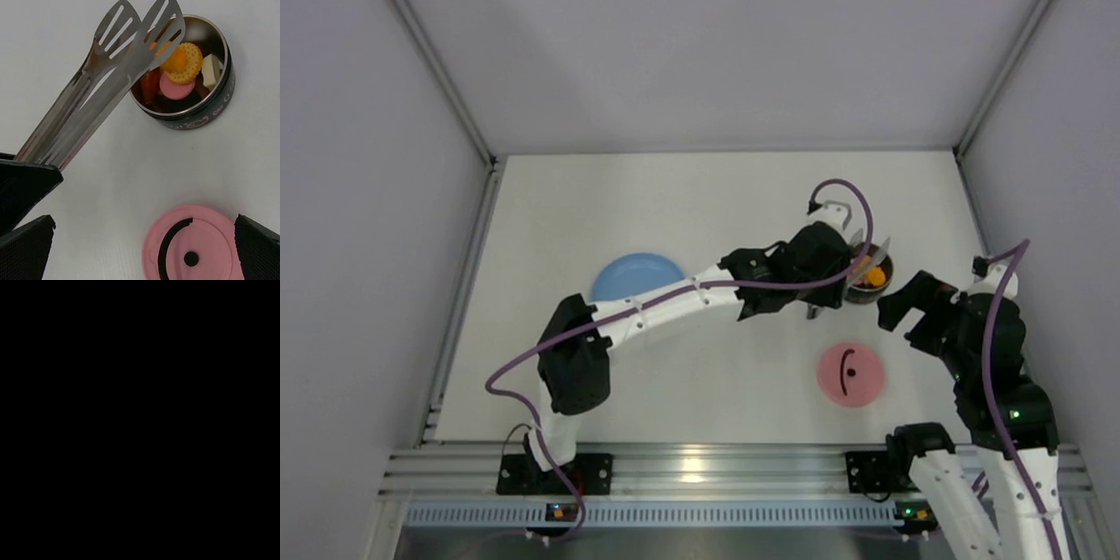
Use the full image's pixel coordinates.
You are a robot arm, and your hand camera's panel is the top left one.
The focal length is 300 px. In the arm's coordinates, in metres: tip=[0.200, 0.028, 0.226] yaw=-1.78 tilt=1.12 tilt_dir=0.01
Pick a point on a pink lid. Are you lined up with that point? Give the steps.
Pink lid: pixel (195, 260)
Where the gripper would land if it went straight down: (220, 230)
Gap right in the image ≈ -0.030 m
Gap up in the image ≈ -0.032 m
Image right, in the arm's axes = (cos(yaw), sin(yaw)) = (cos(-1.78), sin(-1.78)) = (-0.208, -0.978)
Image up, in the arm's axes = (-sin(yaw), cos(yaw)) = (0.978, -0.208)
Move = gap right × image right + gap up × image up = -0.030 × (-0.208, -0.978) + (-0.032) × (0.978, -0.208) = (-0.025, 0.036) m
Target = tip + move = (0.200, 0.028) + (-0.025, 0.036) = (0.175, 0.064) m
Distance to move = √((-0.025)² + 0.036²) = 0.044 m
Lined up (within 0.02 m)? 0.044 ≥ 0.02, so no
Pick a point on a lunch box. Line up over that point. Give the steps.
Lunch box: pixel (217, 94)
Where the gripper would land if it went straight down: (220, 230)
Gap right in the image ≈ 0.011 m
Gap up in the image ≈ 0.142 m
Image right, in the arm's axes = (cos(yaw), sin(yaw)) = (cos(-1.78), sin(-1.78)) = (-0.208, -0.978)
Image up, in the arm's axes = (-sin(yaw), cos(yaw)) = (0.978, -0.208)
Move = gap right × image right + gap up × image up = 0.011 × (-0.208, -0.978) + 0.142 × (0.978, -0.208) = (0.137, -0.040) m
Target = tip + move = (0.200, 0.028) + (0.137, -0.040) = (0.337, -0.012) m
Distance to move = √(0.137² + (-0.040)²) = 0.143 m
Lined up before moving (within 0.02 m)? 0.143 ≥ 0.02, so no
